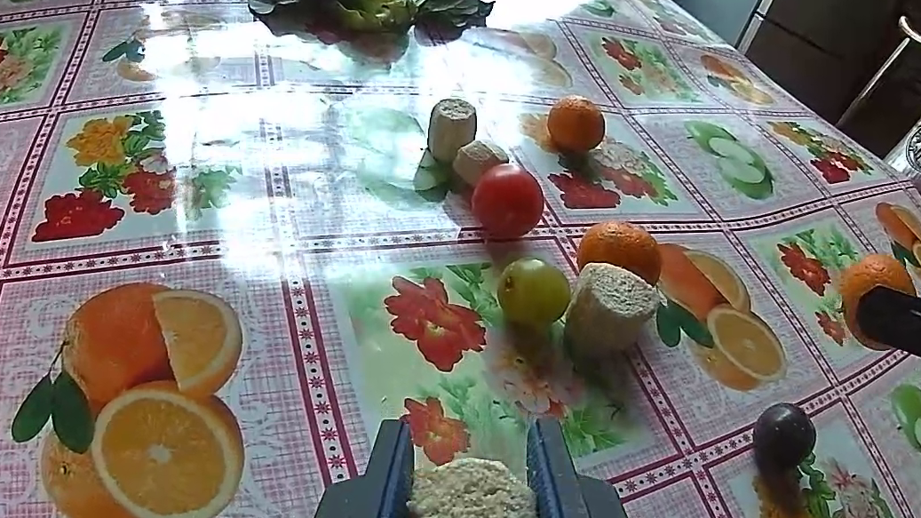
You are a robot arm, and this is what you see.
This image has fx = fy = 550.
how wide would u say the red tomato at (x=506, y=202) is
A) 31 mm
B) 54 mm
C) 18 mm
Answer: A)
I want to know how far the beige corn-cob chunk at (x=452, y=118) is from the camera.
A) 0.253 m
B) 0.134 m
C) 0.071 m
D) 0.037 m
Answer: A)
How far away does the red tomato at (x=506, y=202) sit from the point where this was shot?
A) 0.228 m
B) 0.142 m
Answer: A)
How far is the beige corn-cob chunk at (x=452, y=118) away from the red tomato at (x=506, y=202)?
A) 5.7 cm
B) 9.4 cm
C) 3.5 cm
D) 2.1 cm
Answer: A)
